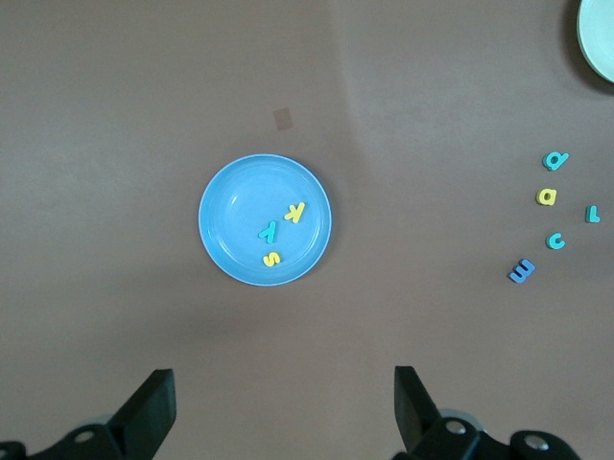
the blue plate_width: 19.9 cm
depth of the blue plate: 56.8 cm
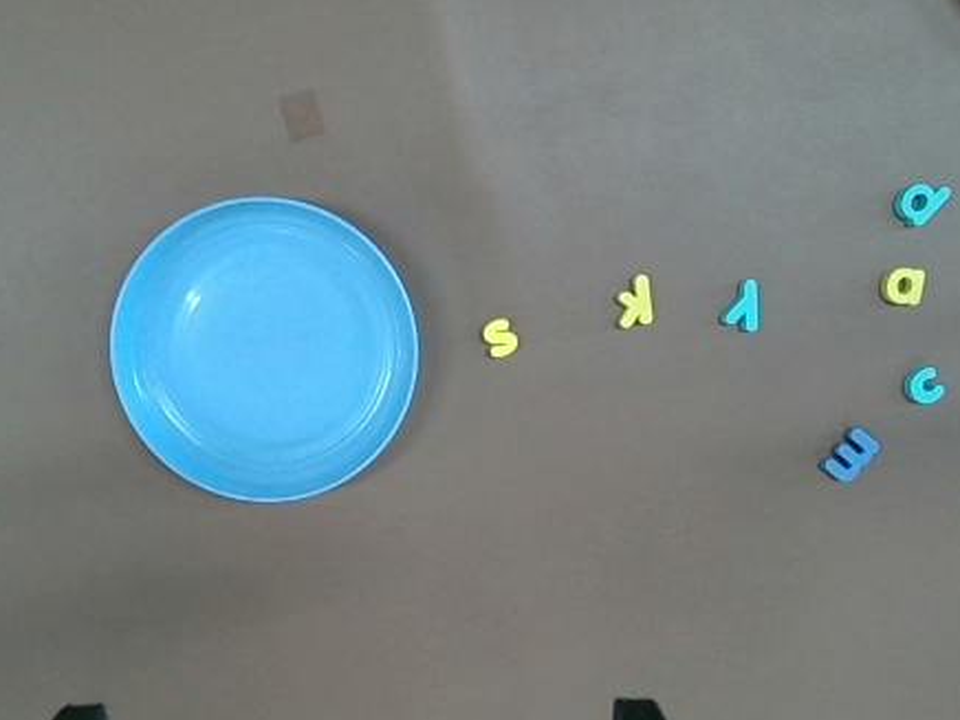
depth of the blue plate: 57.0 cm
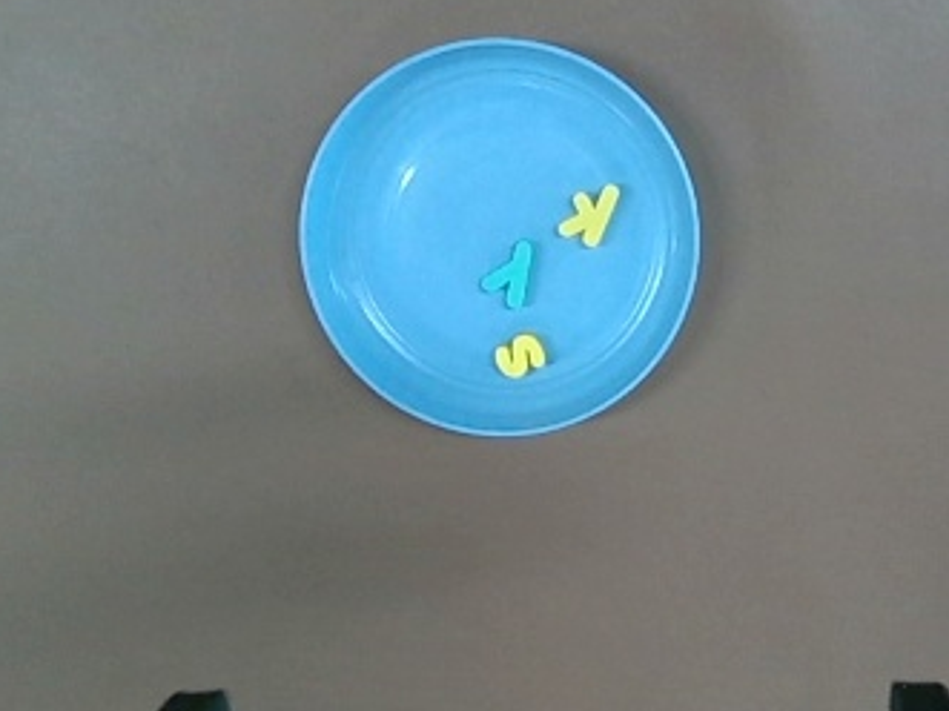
depth of the blue plate: 57.1 cm
